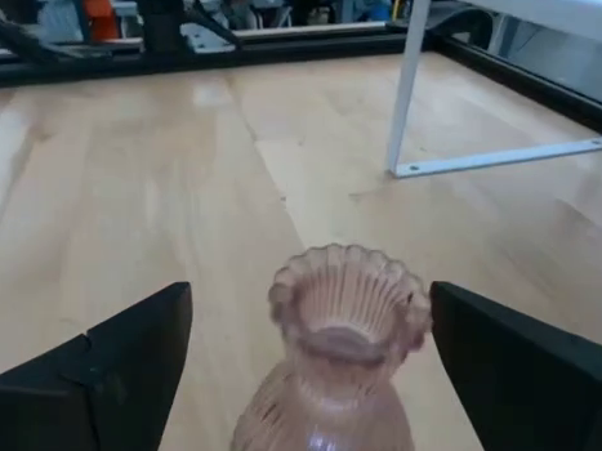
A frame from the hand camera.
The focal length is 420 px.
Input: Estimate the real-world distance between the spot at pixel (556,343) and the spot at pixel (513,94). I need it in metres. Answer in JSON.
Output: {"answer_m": 0.465}
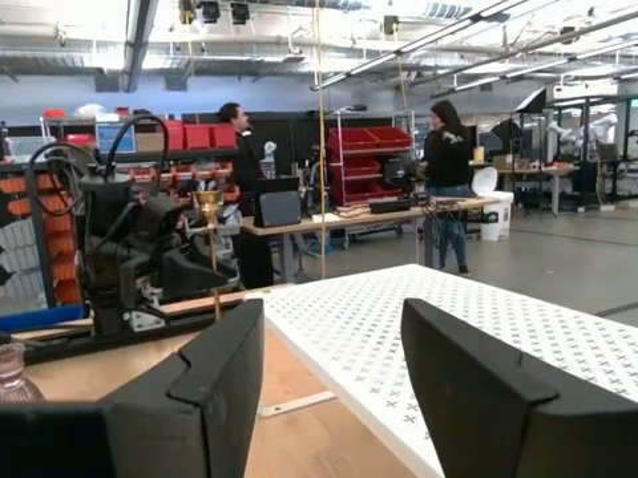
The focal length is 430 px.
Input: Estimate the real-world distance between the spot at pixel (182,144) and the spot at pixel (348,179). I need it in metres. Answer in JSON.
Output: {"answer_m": 3.223}
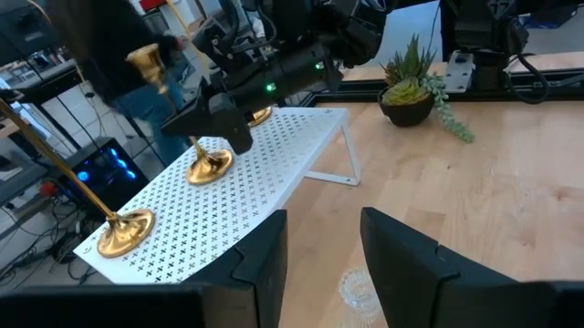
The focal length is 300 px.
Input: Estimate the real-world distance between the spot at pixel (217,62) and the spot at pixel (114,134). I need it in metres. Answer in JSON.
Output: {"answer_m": 3.351}
